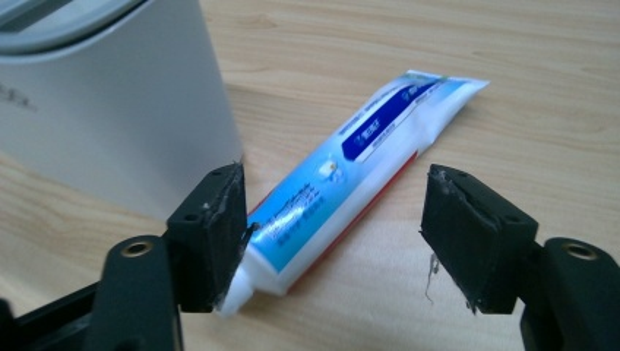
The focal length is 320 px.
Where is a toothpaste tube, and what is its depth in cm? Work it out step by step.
Position in the image: (351, 164)
Endpoints: (309, 155), (365, 209)
Apparent span = √((365 − 309)² + (209 − 155)²) = 78 px
Physical span ≈ 3.9 cm
Depth = focal length × physical span / apparent span = 320 × 3.9 / 78 = 16.0 cm
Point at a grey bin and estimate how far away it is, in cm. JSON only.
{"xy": [110, 103], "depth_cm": 10.5}
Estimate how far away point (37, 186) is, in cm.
20.2
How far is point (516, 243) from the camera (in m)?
0.070
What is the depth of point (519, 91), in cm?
22.5
